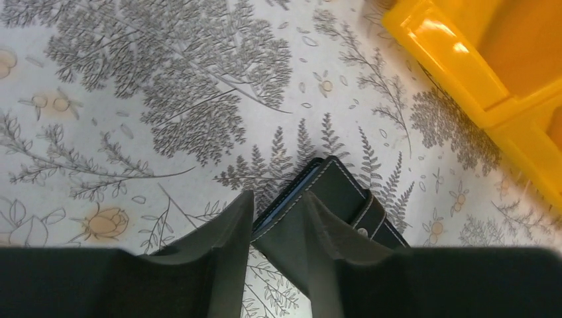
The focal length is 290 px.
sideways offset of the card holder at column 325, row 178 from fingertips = 1 inch to the right
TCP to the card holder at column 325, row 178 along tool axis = 1 inch
